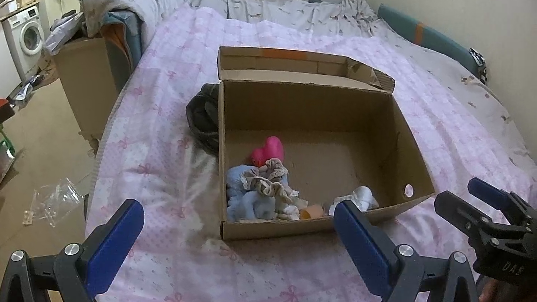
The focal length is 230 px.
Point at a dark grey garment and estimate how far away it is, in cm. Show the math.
Position in the image: (204, 115)
Opposite edges: (202, 86), (202, 147)
Span in the image = 147 − 86 = 61 px
Physical span ≈ 10.4 cm
Depth = focal length × physical span ÷ span in the image = 230 × 10.4 ÷ 61 = 39.2 cm
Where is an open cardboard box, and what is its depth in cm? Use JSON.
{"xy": [415, 148], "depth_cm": 25.8}
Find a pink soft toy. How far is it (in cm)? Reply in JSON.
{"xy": [268, 149], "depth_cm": 30.8}
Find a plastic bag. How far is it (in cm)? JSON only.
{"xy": [52, 200], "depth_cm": 75.5}
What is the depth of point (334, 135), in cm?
37.8
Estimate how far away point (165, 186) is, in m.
0.31
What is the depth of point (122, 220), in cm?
8.6
